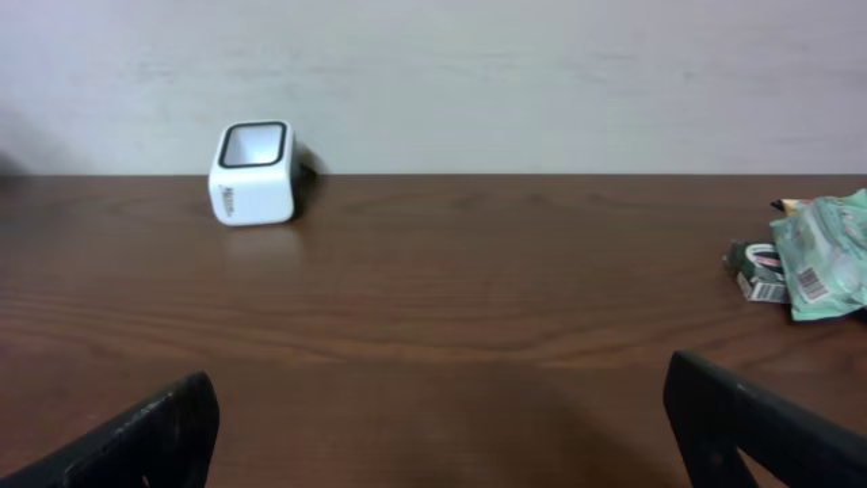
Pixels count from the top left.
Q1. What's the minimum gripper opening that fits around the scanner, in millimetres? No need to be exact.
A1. 90

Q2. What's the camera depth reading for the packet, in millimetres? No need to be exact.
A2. 336

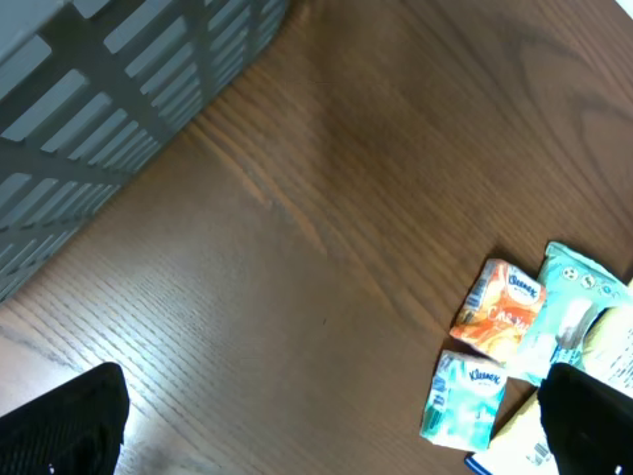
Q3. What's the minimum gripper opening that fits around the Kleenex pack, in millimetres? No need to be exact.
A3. 55

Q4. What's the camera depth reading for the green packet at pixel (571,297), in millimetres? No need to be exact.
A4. 355

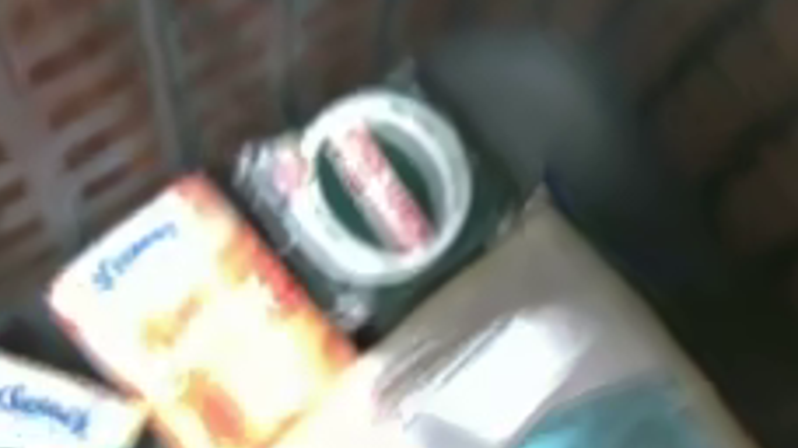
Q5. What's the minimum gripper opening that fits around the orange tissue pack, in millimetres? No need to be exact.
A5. 76

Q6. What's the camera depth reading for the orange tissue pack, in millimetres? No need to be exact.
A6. 331

